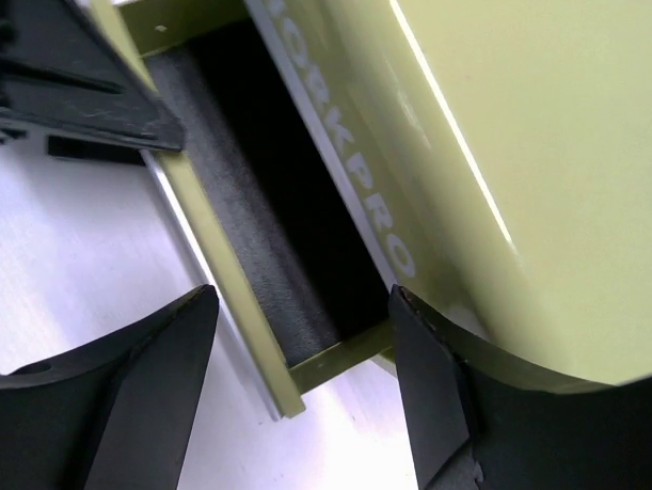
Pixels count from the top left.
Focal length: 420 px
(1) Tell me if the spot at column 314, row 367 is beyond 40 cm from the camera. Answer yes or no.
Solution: no
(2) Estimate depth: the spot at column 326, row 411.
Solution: The spot at column 326, row 411 sits about 30.3 cm away.
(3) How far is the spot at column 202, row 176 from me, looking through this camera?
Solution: The depth is 28.9 cm.
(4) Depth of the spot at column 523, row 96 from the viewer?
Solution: Close to 11.3 cm.
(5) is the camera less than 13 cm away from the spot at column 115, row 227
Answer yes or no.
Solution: no
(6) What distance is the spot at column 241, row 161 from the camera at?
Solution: The camera is 28.5 cm from the spot at column 241, row 161.
